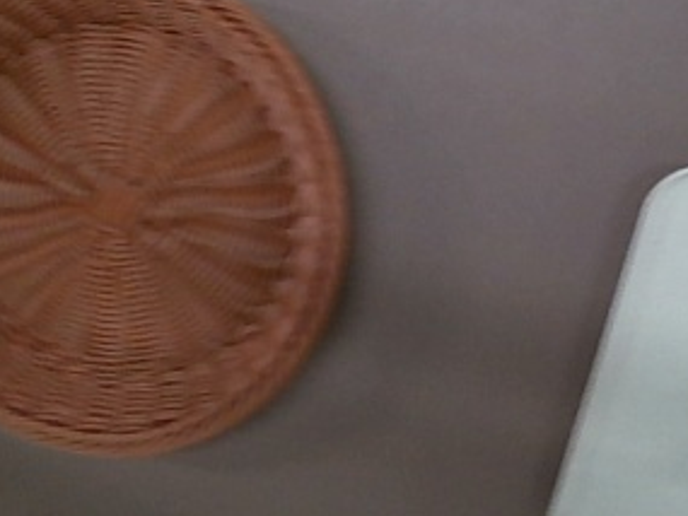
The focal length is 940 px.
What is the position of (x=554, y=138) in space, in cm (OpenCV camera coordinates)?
(12.6, -7.2, 55.5)

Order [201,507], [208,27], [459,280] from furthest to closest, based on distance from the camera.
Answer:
[201,507] → [459,280] → [208,27]

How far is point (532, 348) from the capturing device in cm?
57.6

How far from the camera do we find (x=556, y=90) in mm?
551

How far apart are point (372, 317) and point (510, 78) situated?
0.169 meters

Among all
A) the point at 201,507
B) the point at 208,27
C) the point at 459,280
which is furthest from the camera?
the point at 201,507

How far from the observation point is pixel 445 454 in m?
0.594

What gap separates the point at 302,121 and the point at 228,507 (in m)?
0.265

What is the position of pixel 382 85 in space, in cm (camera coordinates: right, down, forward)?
(2.4, -10.4, 56.7)

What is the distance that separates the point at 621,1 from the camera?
1.764ft

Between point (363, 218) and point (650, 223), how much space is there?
0.572 feet

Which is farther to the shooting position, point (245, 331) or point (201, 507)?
point (201, 507)

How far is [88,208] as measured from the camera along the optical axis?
1.956 ft

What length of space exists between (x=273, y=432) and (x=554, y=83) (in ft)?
0.925

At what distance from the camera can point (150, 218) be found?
59.0 centimetres

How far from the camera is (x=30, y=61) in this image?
23.03 inches

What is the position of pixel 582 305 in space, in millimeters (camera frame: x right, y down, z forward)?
(147, 29, 567)

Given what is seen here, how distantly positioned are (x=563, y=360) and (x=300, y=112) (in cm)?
22.2

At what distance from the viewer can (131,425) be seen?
0.579 metres

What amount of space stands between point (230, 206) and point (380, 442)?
0.177 meters

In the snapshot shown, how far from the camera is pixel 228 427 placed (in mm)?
612

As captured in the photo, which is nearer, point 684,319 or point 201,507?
point 684,319
